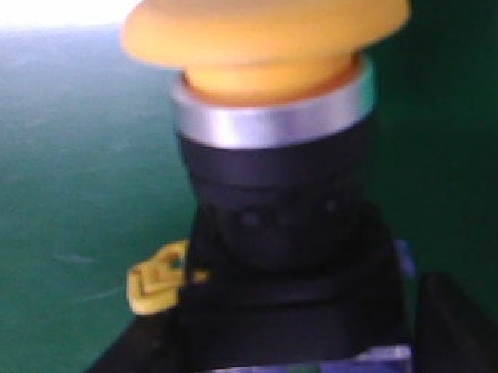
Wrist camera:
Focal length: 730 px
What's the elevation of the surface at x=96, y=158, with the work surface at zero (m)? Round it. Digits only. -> 0.00
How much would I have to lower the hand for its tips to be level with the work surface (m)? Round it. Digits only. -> 0.07
